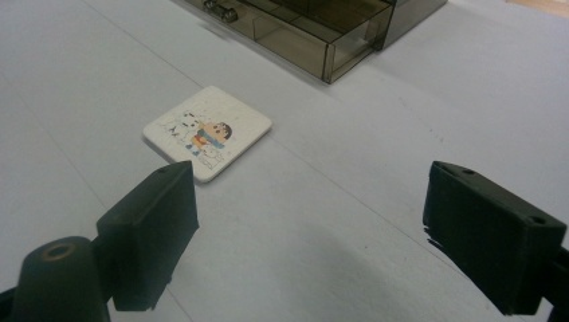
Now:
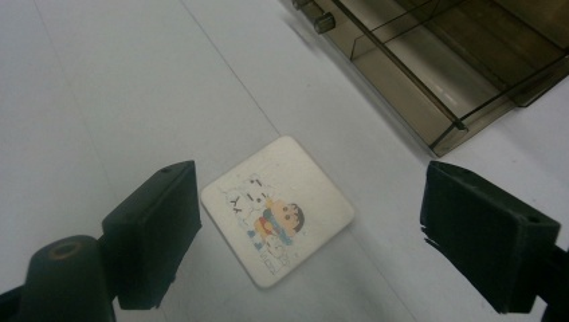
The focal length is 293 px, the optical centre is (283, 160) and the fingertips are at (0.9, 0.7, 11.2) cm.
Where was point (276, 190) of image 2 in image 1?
[206, 116]
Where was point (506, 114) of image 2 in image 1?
[370, 56]
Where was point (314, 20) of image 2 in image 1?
[221, 14]
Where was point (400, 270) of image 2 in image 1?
[315, 153]
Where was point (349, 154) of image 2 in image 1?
[263, 92]
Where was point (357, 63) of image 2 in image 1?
[261, 42]
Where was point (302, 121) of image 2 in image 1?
[222, 78]
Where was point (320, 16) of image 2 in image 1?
[225, 11]
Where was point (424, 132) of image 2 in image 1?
[315, 70]
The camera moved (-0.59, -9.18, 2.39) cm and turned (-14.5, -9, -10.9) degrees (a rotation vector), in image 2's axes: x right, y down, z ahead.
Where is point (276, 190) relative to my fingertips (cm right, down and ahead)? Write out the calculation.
In image 1: (206, 116)
Lens distortion: small
Without the rotation = (206, 116) rotated by (14.5, 9, 10.9) degrees = (267, 28)
Disparity in y = 28 − 190 = -162 px
Pixels from centre = 28 − 160 = -132 px
Depth = (focal length × move down − pixels from centre × move ahead) ÷ disparity = (293 × (-9.18) − (-132) × 2.39) ÷ (-162) = (-2689.74 − (-315.48)) ÷ (-162) = -2374.26 ÷ (-162) = 14.7 cm
Right of the camera = (x − centre x) × depth ÷ focal length = (276 − 283) × 14.7 ÷ 293 = -0.4 cm
Down from the camera = (y − centre y) × depth ÷ focal length = (190 − 160) × 14.7 ÷ 293 = 1.5 cm
Offset = (right, down, depth) − fingertips = (-0.4, 1.5, 14.7) − (0.9, 0.7, 11.2) = (-1.3, 0.8, 3.5) cm
Would closing now pinch that exact spot? no
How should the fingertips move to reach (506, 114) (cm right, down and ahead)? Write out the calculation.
In image 1: (370, 56)
Lens distortion: small
Without the rotation = (370, 56) rotated by (14.5, 9, 10.9) degrees = (470, -21)
Disparity in y = -21 − 114 = -135 px
Pixels from centre = -21 − 160 = -181 px
Depth = (focal length × move down − pixels from centre × move ahead) ÷ disparity = (293 × (-9.18) − (-181) × 2.39) ÷ (-135) = (-2689.74 − (-432.59)) ÷ (-135) = -2257.15 ÷ (-135) = 16.7 cm
Right of the camera = (x − centre x) × depth ÷ focal length = (506 − 283) × 16.7 ÷ 293 = 12.7 cm
Down from the camera = (y − centre y) × depth ÷ focal length = (114 − 160) × 16.7 ÷ 293 = -2.6 cm
Offset = (right, down, depth) − fingertips = (12.7, -2.6, 16.7) − (0.9, 0.7, 11.2) = (11.8, -3.3, 5.5) cm
Would closing now pinch that exact spot? no
